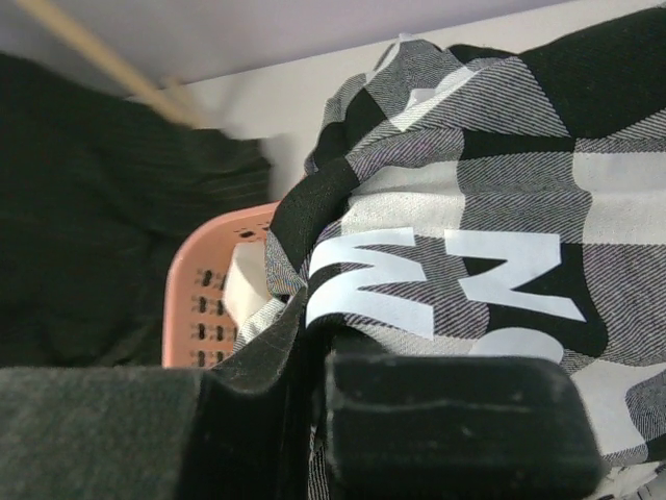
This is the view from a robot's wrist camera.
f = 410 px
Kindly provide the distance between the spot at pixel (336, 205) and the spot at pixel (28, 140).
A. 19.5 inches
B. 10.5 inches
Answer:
A
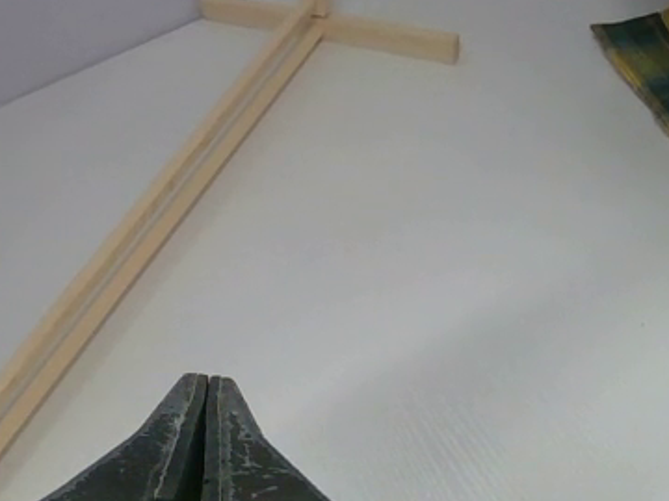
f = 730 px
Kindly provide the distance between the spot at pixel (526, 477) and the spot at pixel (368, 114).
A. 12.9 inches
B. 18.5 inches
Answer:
A
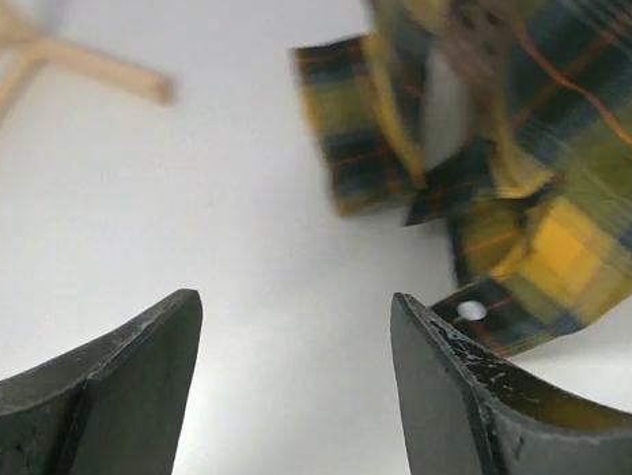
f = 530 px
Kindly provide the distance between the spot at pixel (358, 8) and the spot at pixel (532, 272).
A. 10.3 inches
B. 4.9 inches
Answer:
A
